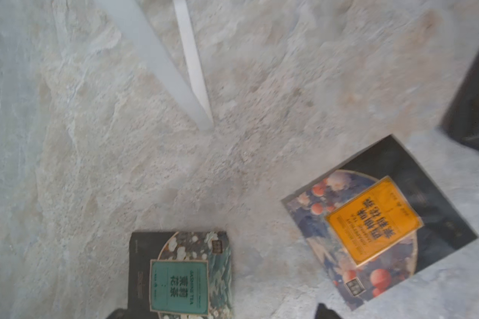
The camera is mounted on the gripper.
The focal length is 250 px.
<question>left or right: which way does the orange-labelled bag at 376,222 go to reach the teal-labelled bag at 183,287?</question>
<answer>Left</answer>
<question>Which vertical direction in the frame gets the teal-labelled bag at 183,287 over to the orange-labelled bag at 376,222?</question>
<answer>Up</answer>
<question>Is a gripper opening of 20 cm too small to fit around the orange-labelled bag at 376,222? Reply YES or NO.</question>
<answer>NO</answer>
